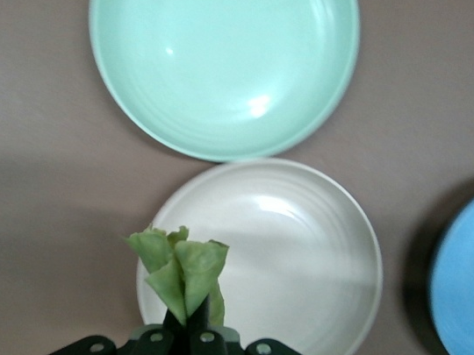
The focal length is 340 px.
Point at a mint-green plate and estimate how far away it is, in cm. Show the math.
Pixel: (229, 69)
Opposite edges: (100, 71), (352, 71)
Size in the image = 352 - 100 = 252 px
Actual size ≈ 18.6 cm
Distance = focal length · actual size / size in the image = 340 · 18.6 / 252 = 25.1 cm
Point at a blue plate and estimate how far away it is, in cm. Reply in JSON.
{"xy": [459, 288], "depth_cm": 29.5}
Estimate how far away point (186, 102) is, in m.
0.27
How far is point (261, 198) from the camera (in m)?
0.28
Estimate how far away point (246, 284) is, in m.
0.29
